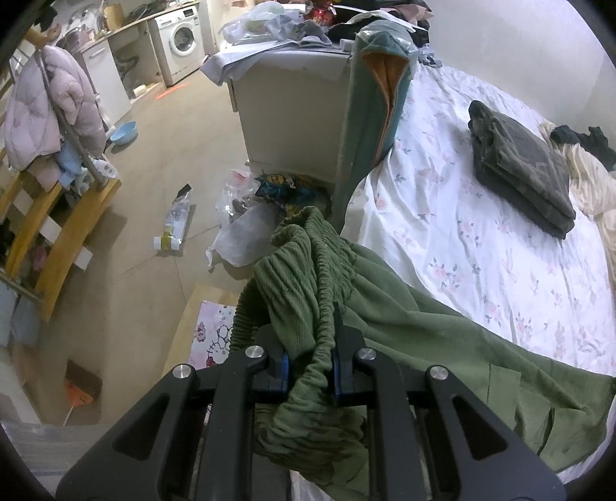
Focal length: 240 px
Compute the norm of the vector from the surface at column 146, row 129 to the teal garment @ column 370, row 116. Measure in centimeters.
168.6 centimeters.

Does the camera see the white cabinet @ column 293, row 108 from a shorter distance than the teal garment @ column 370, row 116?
Nope.

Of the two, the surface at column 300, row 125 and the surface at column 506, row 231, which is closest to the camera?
The surface at column 506, row 231.

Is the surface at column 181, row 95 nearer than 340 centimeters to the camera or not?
Yep.

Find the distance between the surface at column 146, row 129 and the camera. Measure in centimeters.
124.2 centimeters.

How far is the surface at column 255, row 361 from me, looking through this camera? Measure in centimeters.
7.2 centimeters.

